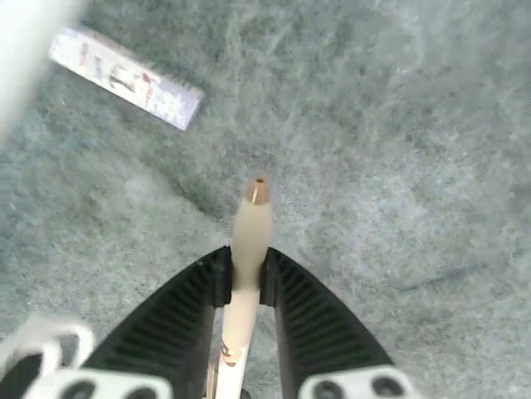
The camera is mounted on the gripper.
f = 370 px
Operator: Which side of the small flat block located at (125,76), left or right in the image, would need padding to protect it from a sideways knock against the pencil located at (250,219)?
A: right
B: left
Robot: A
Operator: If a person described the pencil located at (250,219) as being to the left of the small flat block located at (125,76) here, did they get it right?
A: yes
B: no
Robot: B
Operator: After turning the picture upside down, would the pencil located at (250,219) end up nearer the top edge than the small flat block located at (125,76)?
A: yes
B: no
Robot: A
